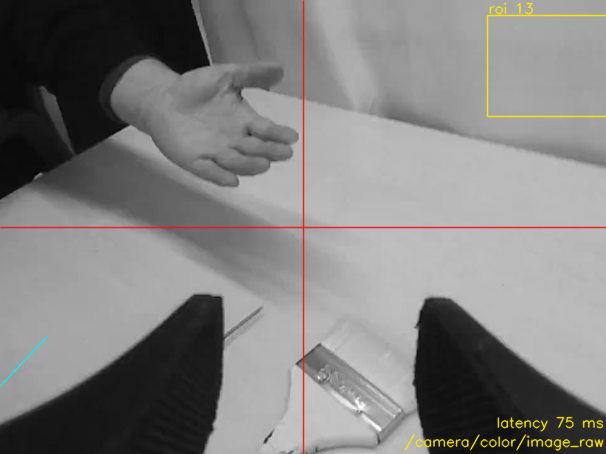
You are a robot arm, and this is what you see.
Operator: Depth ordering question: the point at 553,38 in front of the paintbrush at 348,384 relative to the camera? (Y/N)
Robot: N
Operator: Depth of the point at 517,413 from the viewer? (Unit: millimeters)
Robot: The depth is 73 mm.
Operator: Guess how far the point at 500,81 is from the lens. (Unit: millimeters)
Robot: Around 663 mm.
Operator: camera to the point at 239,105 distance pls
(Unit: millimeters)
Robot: Somewhere near 507 mm.
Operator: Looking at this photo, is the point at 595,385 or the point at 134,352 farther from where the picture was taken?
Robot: It's the point at 595,385.
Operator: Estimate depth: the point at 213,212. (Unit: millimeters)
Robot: It's roughly 695 mm from the lens.
